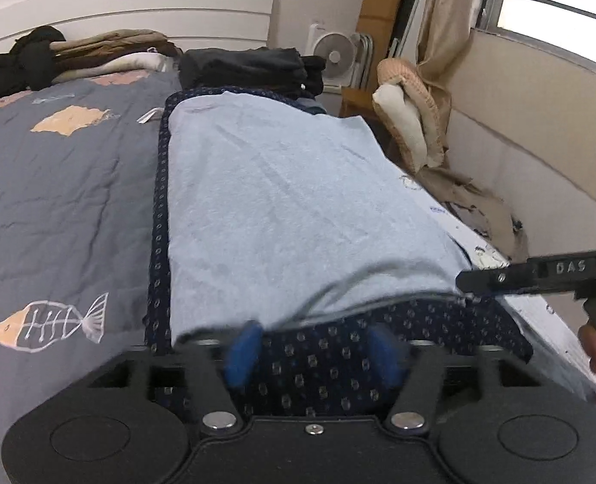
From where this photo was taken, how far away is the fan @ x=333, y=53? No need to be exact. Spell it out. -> one thousand four hundred three millimetres
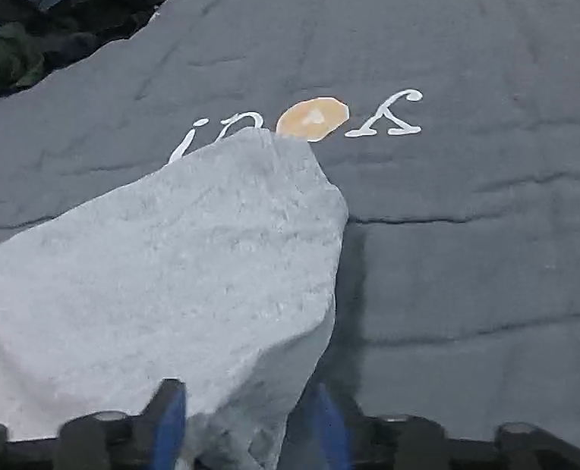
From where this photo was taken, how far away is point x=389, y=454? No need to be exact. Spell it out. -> ninety-eight millimetres
